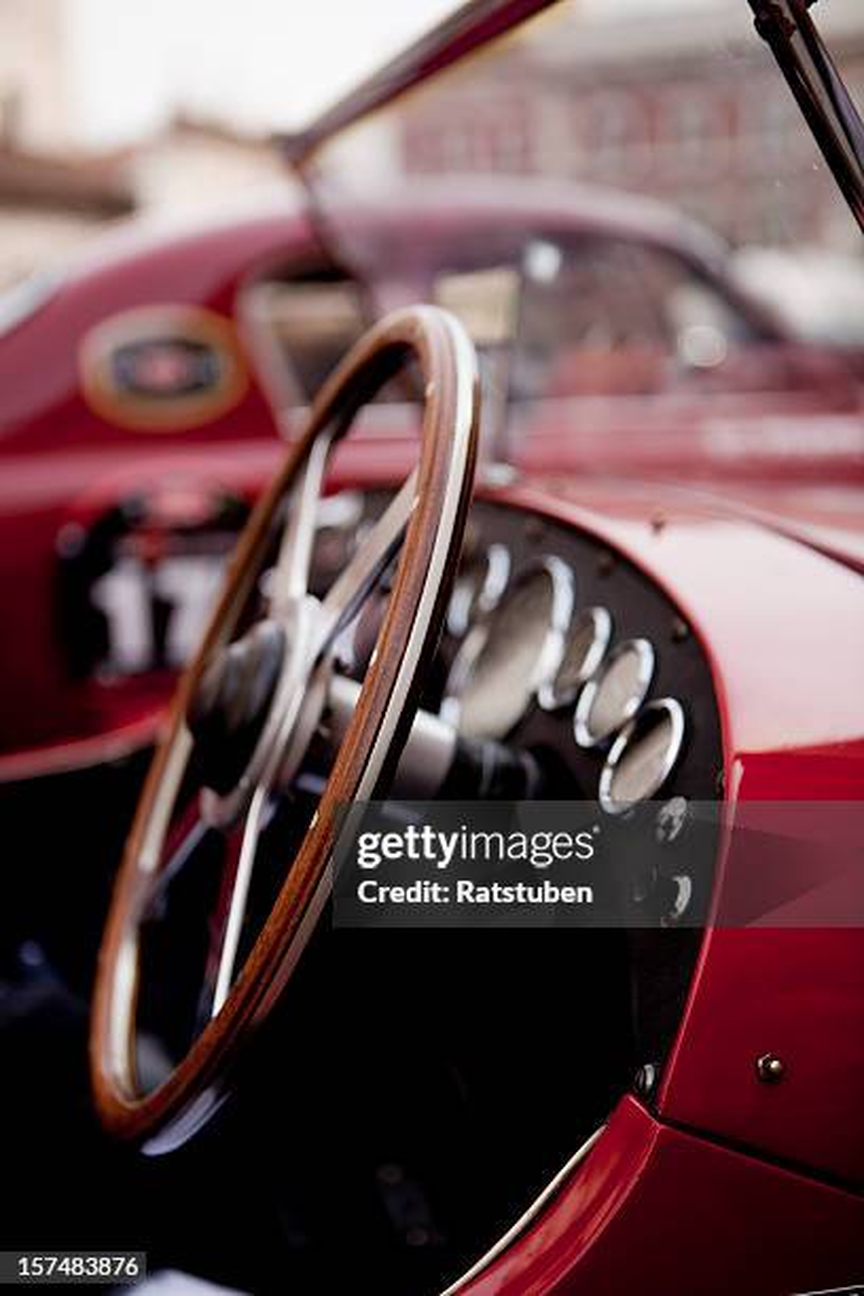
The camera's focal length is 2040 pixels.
Compare the depth of the black dashboard panel seen at (581,767) and the wooden steering wheel rim seen at (356,752). Which is farther?
A: the wooden steering wheel rim
B: the black dashboard panel
B
How long is the wooden steering wheel rim seen at (356,752) at its longest point?
A: 37.0 cm
B: 67.2 cm
C: 20.4 cm
D: 122.0 cm
A
In actual size, not how it looks in the picture, is the gauge dial seen at (511,653) or the chrome ring seen at (627,742) bigger?
A: the gauge dial
B: the chrome ring
A
